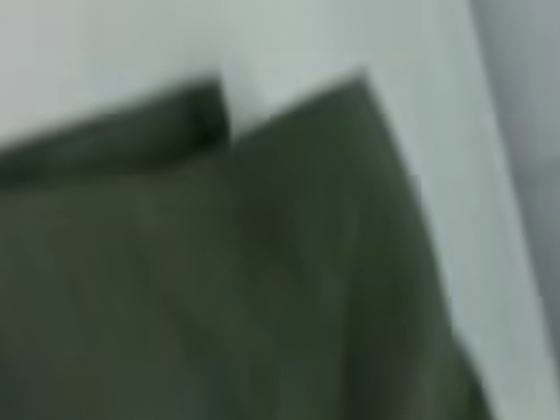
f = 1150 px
1. Find the cloth and give the pixel.
(169,398)
2. distance from camera to the spot at pixel (278,248)?
~33.0 centimetres
3. Please report the distance between the lens and the spot at pixel (16,284).
~23.1 centimetres
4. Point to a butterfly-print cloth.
I can't find the butterfly-print cloth in this picture.
